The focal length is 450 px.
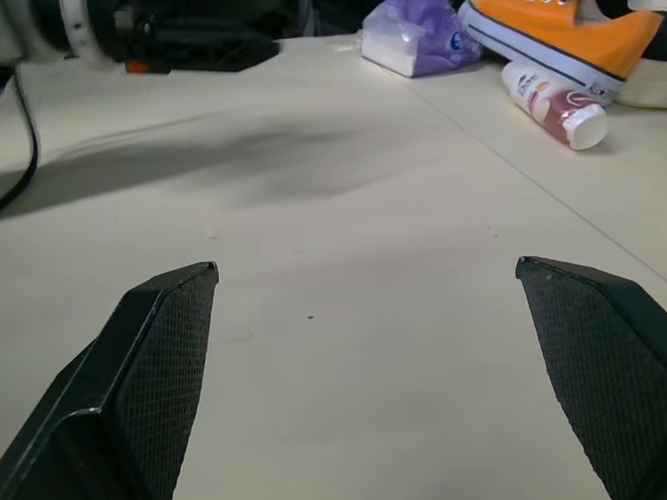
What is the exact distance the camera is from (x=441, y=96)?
47.4cm

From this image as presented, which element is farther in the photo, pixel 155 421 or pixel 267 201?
pixel 267 201

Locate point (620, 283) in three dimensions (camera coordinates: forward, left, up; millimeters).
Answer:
(75, -48, -6)

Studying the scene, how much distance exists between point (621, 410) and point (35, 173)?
375 mm

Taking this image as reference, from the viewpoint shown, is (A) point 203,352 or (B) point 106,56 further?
(B) point 106,56

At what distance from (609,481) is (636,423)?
1.3cm

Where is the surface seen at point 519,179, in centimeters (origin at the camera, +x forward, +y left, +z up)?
(33.9, -13.9, 5.3)

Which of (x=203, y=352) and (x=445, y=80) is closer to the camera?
(x=203, y=352)

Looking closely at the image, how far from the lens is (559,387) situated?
85 millimetres

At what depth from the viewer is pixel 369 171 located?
1.114ft

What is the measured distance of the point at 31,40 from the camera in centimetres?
23.8

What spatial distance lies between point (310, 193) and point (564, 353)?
24.3 centimetres

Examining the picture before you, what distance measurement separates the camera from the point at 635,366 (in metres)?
0.07

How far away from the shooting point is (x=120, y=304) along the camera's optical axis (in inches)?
2.81

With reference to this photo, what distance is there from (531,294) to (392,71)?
0.49m

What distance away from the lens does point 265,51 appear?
23.9 cm

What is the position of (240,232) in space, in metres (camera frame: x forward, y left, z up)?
(0.273, 0.057, 0.010)

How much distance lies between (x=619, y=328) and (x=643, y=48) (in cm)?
44.3

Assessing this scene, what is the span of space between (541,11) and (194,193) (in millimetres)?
407

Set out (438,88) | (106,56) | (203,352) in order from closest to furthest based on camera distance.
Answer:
1. (203,352)
2. (106,56)
3. (438,88)

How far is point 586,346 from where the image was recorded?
0.08 metres

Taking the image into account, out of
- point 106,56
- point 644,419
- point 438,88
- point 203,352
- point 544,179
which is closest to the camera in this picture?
point 644,419

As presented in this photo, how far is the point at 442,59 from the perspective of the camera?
0.51 meters
